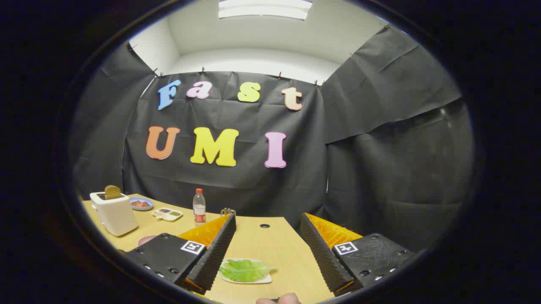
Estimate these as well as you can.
At what distance from the camera does the wooden table at (271, 245) appear?
Answer: 0.413 metres
Which is closer: the spot at pixel (263, 91), the spot at pixel (249, 232)?
Answer: the spot at pixel (249, 232)
dist the wooden table at (271, 245) to the spot at pixel (263, 91)?
Answer: 1.314 metres
Camera-to-spot at pixel (280, 96) range?
Answer: 1.180 metres
What is the true 3D distance from the spot at pixel (233, 140) to the spot at pixel (266, 180)?
Answer: 0.435 metres
